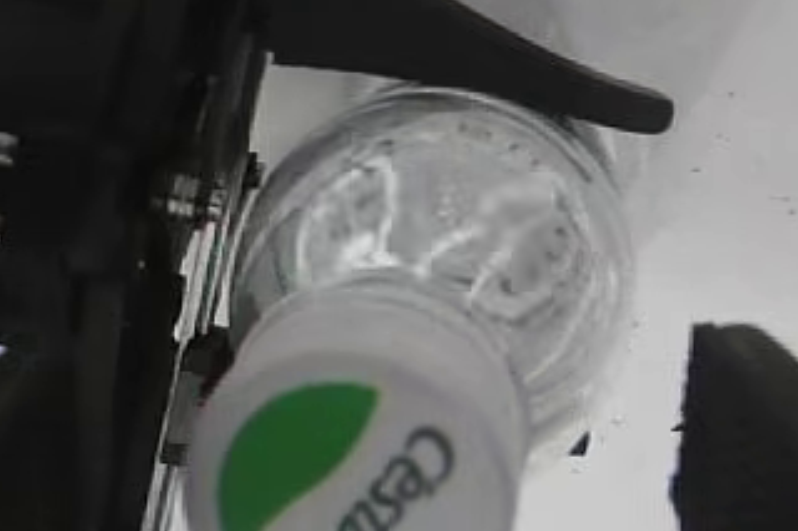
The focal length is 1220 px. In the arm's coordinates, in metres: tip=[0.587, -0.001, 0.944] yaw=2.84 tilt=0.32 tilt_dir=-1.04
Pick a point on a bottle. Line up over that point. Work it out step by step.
Bottle: pixel (467, 380)
Where the gripper would land: (385, 423)
Offset right in the picture ≈ 0.009 m
Offset up in the picture ≈ 0.009 m
Picture right, in the arm's axes = (cos(yaw), sin(yaw)) = (cos(2.84), sin(2.84)) = (-0.955, 0.297)
Picture up, in the arm's axes = (-sin(yaw), cos(yaw)) = (-0.297, -0.955)
Move = offset right × picture right + offset up × picture up = 0.009 × (-0.955, 0.297) + 0.009 × (-0.297, -0.955) = (-0.011, -0.006) m
Target = tip + move = (0.587, -0.001) + (-0.011, -0.006) = (0.576, -0.007) m
Distance to move = √((-0.011)² + (-0.006)²) = 0.013 m
Already lined up (within 0.02 m)? 0.013 < 0.02, so yes
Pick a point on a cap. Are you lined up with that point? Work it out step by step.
Cap: pixel (355, 462)
Where the gripper would land: (385, 423)
Offset right in the picture ≈ -0.001 m
Offset up in the picture ≈ 0.002 m
Picture right, in the arm's axes = (cos(yaw), sin(yaw)) = (cos(2.84), sin(2.84)) = (-0.955, 0.297)
Picture up, in the arm's axes = (-sin(yaw), cos(yaw)) = (-0.297, -0.955)
Move = offset right × picture right + offset up × picture up = -0.001 × (-0.955, 0.297) + 0.002 × (-0.297, -0.955) = (0.000, -0.002) m
Target = tip + move = (0.587, -0.001) + (0.000, -0.002) = (0.587, -0.003) m
Distance to move = √(0.000² + (-0.002)²) = 0.002 m
Lined up (within 0.02 m)? 0.002 < 0.02, so yes
